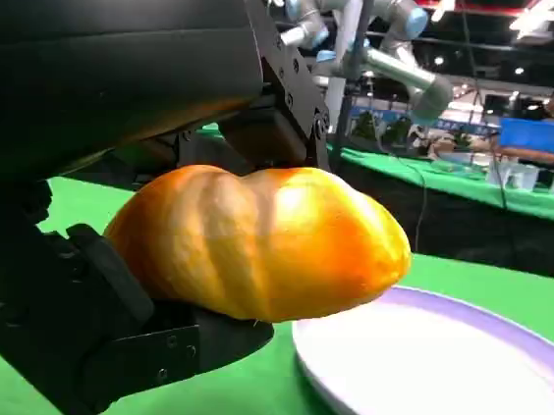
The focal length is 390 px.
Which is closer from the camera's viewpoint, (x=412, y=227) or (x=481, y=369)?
(x=481, y=369)

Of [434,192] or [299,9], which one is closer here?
[434,192]

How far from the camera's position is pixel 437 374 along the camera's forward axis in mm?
257

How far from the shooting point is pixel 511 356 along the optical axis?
0.282 meters

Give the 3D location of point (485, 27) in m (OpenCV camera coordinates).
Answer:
(2.740, -2.374, 5.059)

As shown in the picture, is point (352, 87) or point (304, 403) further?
point (352, 87)

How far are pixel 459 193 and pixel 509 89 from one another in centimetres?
512.3

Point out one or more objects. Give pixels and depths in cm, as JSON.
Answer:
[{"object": "bread", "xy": [254, 237], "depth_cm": 9.9}]

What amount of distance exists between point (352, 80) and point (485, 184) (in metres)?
0.412

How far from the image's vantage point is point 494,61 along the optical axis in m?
5.073

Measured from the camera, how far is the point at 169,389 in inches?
8.20

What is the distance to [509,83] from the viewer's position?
16.578ft

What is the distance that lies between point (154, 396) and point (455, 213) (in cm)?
89.1

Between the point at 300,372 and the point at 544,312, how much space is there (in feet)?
1.024

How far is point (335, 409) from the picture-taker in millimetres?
194

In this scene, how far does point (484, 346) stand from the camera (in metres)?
0.294

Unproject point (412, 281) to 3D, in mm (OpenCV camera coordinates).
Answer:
(154, 85, 445)

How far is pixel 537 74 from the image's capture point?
4938 millimetres
